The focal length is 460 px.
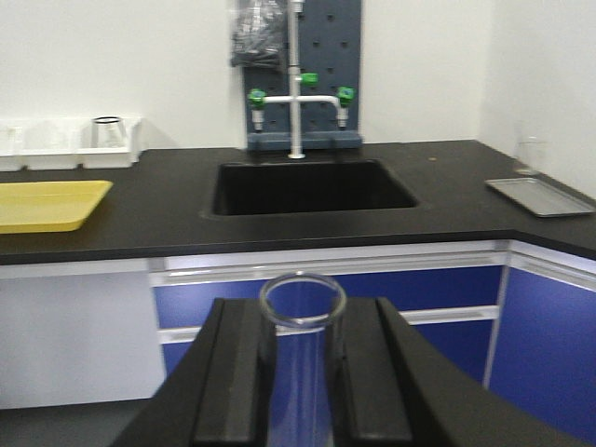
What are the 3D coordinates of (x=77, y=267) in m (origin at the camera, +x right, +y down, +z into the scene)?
(-0.434, 0.115, 0.915)

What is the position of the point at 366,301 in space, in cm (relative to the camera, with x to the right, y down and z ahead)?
(1.7, 2.3, 11.7)

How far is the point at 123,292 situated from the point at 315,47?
0.954 metres

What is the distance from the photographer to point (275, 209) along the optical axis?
147.1 cm

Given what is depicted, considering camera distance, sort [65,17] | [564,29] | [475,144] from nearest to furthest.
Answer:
[564,29] < [65,17] < [475,144]

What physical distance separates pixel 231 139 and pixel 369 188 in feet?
1.660

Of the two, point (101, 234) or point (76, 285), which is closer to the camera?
point (101, 234)

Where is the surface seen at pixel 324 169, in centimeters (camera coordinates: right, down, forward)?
(8.3, -12.7, 144.7)

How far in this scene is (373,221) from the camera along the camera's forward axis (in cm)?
102.6

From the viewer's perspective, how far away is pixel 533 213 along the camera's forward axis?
3.455 ft

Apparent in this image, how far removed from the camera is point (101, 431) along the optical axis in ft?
4.648

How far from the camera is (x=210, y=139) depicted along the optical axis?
1590mm

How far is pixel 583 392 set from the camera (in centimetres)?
102.6

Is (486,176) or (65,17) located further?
(65,17)

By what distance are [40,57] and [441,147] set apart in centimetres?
132.4

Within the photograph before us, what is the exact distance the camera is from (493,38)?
154.1 centimetres

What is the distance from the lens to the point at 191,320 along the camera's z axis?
1.014 meters

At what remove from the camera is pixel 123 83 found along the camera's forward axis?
1.490 metres

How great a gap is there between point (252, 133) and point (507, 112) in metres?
0.829

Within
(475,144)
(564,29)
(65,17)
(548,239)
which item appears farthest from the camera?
(475,144)

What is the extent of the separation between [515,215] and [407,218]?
0.247 m

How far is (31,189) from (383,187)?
3.107 ft

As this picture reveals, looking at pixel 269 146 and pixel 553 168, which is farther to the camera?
pixel 269 146
